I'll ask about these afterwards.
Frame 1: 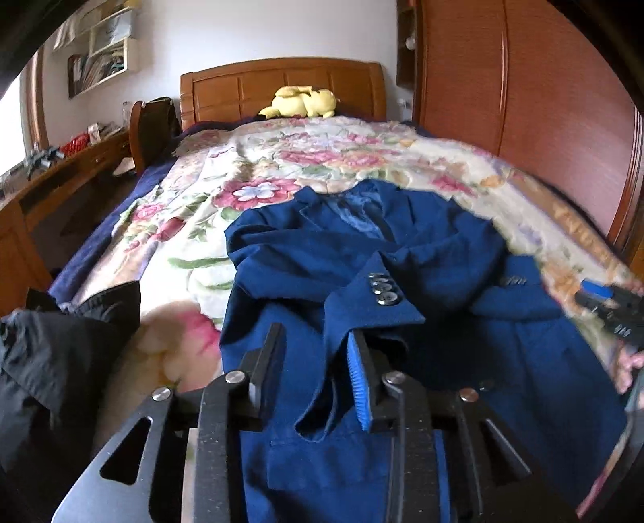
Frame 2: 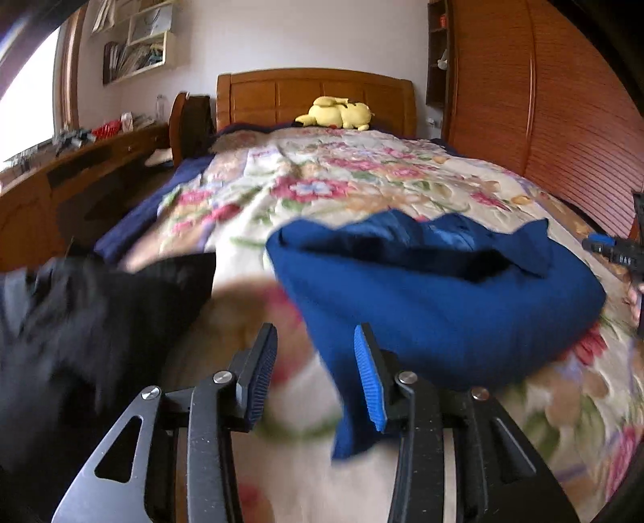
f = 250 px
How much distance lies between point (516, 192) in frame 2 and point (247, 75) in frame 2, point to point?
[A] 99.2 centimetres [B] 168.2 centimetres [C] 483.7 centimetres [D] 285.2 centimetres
B
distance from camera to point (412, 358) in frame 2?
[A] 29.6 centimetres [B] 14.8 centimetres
B
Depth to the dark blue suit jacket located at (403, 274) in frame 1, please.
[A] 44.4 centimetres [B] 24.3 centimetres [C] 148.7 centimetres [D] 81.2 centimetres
B
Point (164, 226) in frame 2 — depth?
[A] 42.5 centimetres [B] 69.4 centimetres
A
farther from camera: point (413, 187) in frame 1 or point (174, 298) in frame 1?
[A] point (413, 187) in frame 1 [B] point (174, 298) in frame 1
A
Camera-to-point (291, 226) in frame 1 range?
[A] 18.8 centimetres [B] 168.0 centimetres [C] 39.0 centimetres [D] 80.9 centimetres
C
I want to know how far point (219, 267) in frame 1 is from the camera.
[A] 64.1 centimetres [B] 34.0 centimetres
B
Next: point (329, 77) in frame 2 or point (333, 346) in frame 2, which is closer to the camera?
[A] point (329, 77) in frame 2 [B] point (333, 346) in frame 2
B
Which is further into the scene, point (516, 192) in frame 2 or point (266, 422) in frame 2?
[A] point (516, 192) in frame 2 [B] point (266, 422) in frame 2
A
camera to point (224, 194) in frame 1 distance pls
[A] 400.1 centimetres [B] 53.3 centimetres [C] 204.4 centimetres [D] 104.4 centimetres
B
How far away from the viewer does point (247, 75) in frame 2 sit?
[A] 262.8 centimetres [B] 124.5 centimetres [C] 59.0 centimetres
B
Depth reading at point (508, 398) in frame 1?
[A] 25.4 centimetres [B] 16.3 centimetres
B
